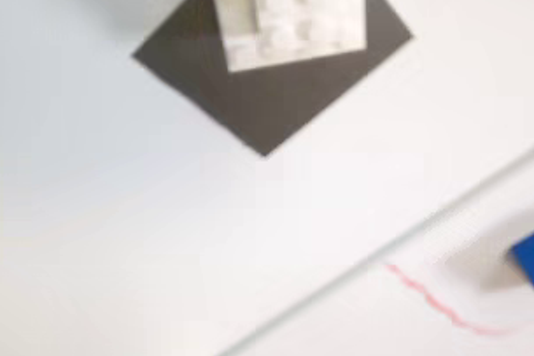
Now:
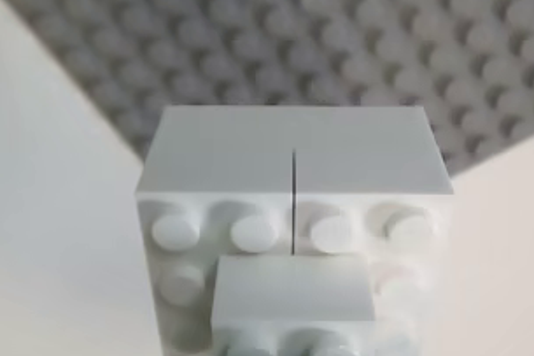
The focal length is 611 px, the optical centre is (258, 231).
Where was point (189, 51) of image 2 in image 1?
out of view
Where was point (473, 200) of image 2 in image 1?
out of view
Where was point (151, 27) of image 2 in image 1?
out of view
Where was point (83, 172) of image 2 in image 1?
out of view
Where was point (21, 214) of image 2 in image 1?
out of view
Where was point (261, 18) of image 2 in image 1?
out of view
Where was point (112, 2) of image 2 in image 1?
out of view
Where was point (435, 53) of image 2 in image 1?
out of view
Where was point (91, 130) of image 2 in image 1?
out of view
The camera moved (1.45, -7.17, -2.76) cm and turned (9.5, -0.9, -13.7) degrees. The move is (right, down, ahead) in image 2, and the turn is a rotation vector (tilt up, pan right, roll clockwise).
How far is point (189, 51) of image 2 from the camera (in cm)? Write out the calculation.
Match in image 1: out of view, so can't triangulate
Depth by eye ≈ 12.4 cm
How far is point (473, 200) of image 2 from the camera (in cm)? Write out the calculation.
Match in image 1: out of view, so can't triangulate
Depth by eye ≈ 13.6 cm
